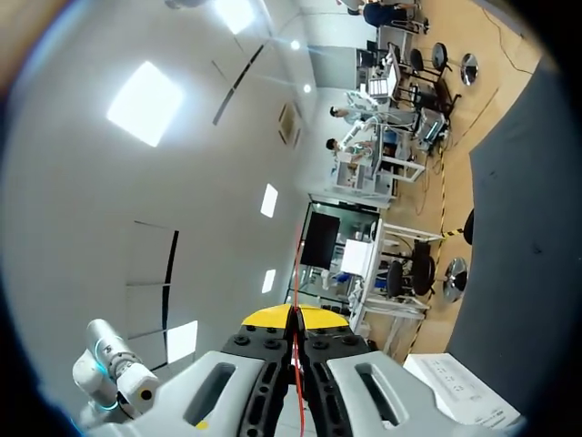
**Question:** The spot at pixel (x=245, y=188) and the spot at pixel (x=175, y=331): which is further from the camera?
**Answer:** Looks like the spot at pixel (x=245, y=188).

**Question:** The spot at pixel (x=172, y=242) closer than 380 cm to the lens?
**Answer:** yes

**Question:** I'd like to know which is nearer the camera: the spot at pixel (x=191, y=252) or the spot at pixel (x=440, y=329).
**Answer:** I'd say the spot at pixel (x=440, y=329).

